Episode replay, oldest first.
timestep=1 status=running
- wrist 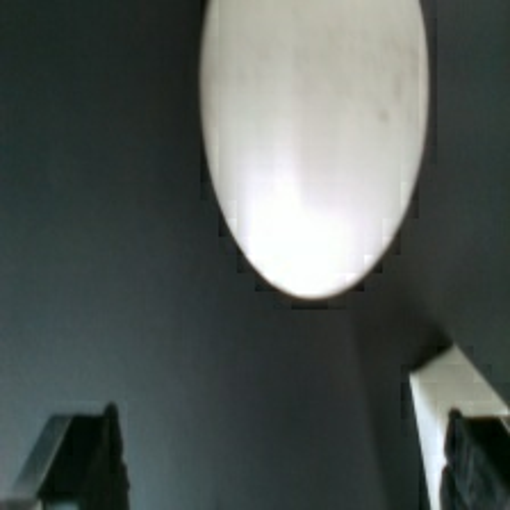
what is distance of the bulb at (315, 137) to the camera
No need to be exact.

Approx. 8 centimeters

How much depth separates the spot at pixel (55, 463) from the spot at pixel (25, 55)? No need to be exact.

Approx. 5 centimeters

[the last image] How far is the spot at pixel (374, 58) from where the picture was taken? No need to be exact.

Approx. 7 centimeters

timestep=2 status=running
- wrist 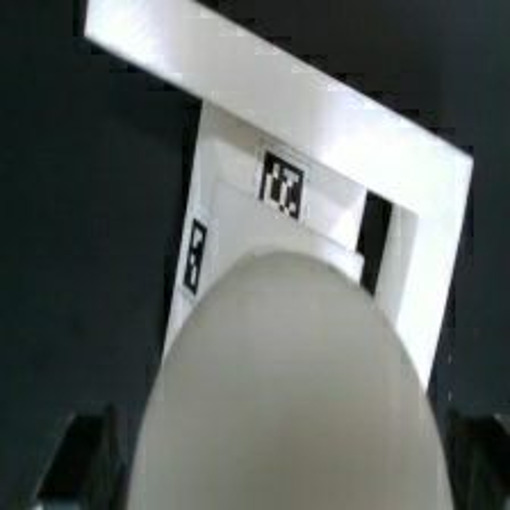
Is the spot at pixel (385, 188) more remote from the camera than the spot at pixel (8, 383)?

No

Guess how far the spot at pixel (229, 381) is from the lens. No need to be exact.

Approx. 7 centimeters

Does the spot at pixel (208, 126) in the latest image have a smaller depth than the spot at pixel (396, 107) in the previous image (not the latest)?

No

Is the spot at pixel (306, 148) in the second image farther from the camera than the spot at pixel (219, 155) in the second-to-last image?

Yes

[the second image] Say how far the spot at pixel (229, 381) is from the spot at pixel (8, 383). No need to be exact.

Approx. 18 centimeters

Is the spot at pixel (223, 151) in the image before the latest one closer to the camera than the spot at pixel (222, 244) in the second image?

Yes

